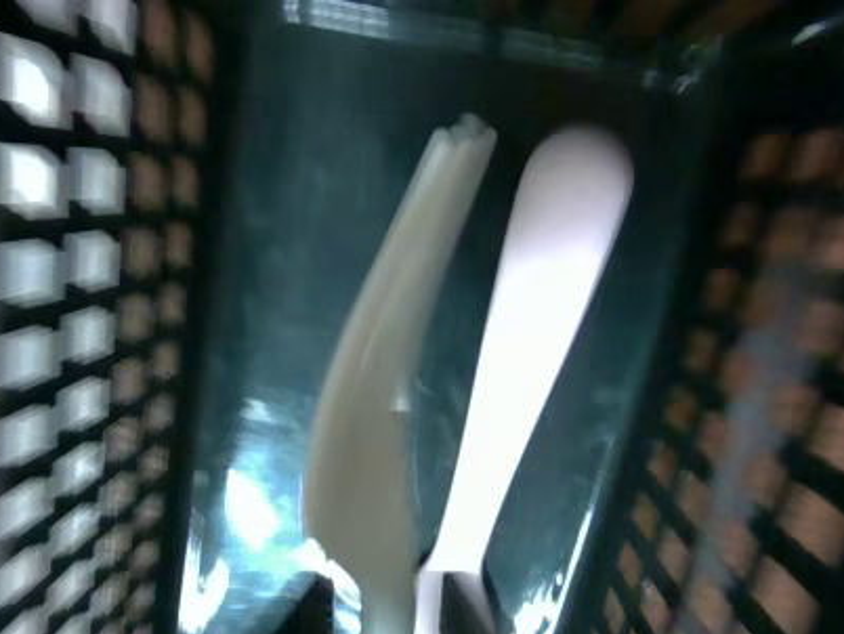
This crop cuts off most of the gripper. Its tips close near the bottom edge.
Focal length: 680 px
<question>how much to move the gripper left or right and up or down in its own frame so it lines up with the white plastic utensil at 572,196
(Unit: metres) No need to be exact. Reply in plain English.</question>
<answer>The in-plane displacement from the gripper axis to the white plastic utensil at 572,196 amounts to 0.04 metres to the right and 0.05 metres up.</answer>
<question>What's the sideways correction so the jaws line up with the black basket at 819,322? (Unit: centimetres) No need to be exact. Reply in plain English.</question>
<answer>The left/right gap between the gripper fingers and the black basket at 819,322 measures 7 centimetres to the right.</answer>
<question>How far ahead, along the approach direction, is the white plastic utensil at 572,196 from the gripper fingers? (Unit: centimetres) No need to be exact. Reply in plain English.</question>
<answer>Only counting the approach direction, the white plastic utensil at 572,196 is forward of the fingertip plane by 8 centimetres.</answer>
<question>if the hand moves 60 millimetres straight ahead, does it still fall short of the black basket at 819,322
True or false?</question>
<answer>False</answer>
